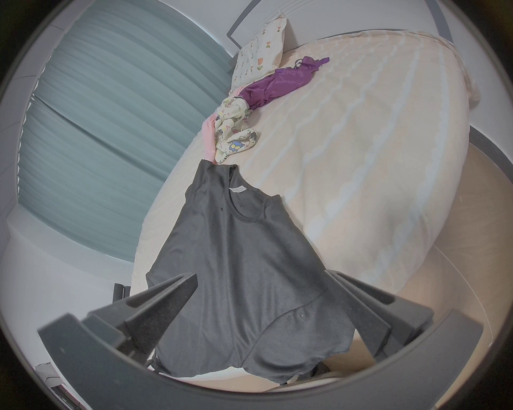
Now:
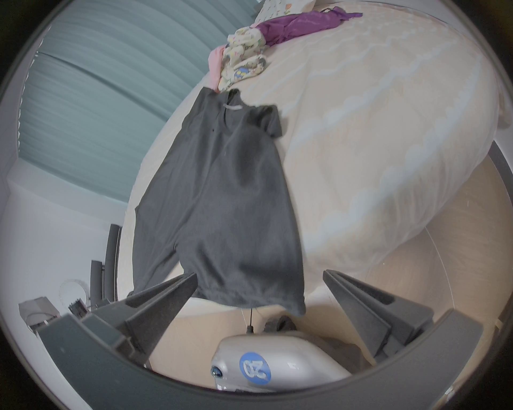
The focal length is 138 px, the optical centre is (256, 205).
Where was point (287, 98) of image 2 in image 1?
[287, 182]
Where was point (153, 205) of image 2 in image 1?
[169, 278]
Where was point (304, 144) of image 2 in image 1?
[313, 237]
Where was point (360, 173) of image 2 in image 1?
[360, 257]
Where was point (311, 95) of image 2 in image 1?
[309, 182]
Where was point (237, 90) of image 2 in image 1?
[236, 166]
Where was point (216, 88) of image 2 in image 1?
[214, 160]
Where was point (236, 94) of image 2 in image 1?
[235, 170]
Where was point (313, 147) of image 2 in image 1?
[321, 239]
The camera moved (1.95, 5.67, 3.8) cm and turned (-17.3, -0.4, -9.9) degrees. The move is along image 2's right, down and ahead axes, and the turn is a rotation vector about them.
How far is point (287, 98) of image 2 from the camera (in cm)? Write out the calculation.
Match in image 1: (287, 182)
Lens distortion: too large to triangulate
Depth ≈ 15.7 cm
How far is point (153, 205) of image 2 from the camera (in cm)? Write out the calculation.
Match in image 1: (169, 278)
Lens distortion: too large to triangulate
Depth ≈ 33.6 cm
